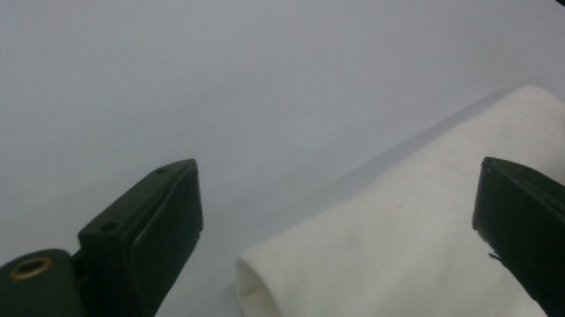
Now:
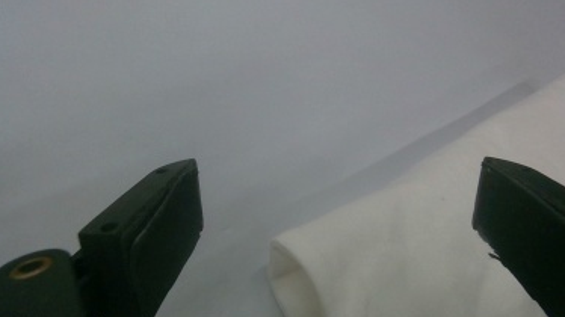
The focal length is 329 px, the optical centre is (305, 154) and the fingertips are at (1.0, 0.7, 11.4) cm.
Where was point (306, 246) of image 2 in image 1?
[269, 262]
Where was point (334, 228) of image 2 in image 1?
[299, 243]
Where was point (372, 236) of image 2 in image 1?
[336, 248]
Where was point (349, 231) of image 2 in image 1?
[314, 245]
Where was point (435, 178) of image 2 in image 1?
[398, 189]
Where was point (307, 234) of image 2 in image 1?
[270, 250]
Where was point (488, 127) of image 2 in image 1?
[450, 137]
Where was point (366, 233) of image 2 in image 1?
[330, 245]
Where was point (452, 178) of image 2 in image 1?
[414, 188]
